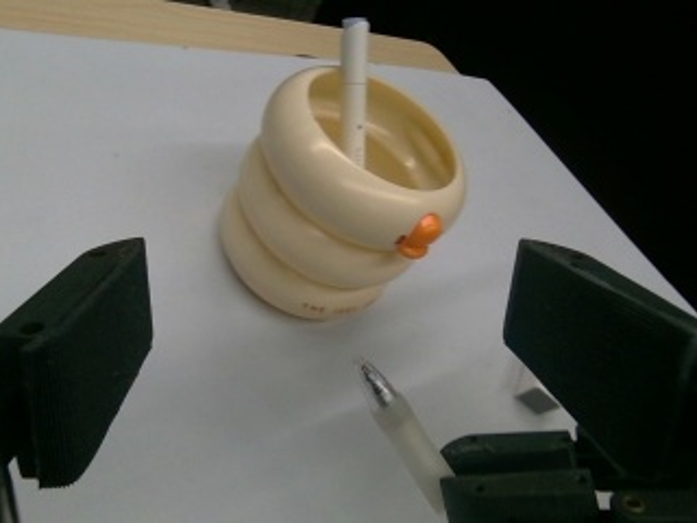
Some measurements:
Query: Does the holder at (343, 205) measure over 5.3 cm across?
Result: yes
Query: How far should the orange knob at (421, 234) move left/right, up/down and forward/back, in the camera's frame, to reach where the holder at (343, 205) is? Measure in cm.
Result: 3.3 cm left, 1.1 cm up and 0.7 cm back
